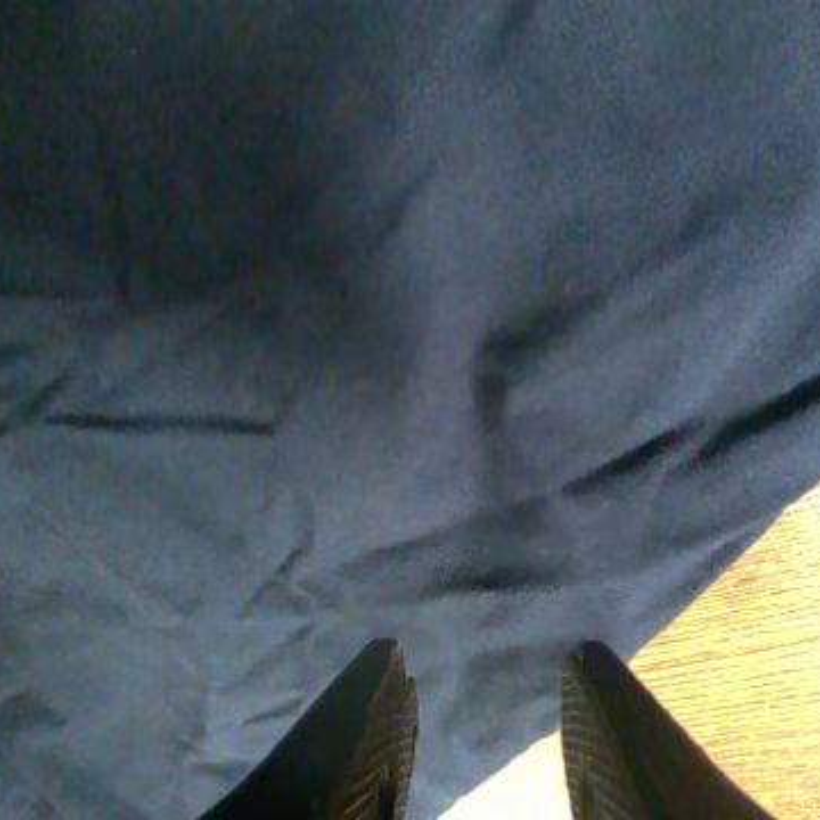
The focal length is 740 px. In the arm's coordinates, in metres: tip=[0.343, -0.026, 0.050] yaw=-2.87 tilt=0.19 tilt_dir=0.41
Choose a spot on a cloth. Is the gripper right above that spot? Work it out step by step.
Cloth: at (340, 322)
Spot straight below the gripper: (539, 458)
Gap right in the picture ≈ -0.040 m
Gap up in the picture ≈ 0.026 m
Picture right, in the arm's axes = (cos(yaw), sin(yaw)) = (cos(-2.87), sin(-2.87)) = (-0.963, -0.268)
Picture up, in the arm's axes = (-sin(yaw), cos(yaw)) = (0.268, -0.963)
Move = gap right × picture right + gap up × picture up = -0.040 × (-0.963, -0.268) + 0.026 × (0.268, -0.963) = (0.045, -0.014) m
Target = tip + move = (0.343, -0.026) + (0.045, -0.014) = (0.388, -0.040) m
Distance to move = √(0.045² + (-0.014)²) = 0.047 m
Lined up (within 0.02 m)? 0.047 ≥ 0.02, so no
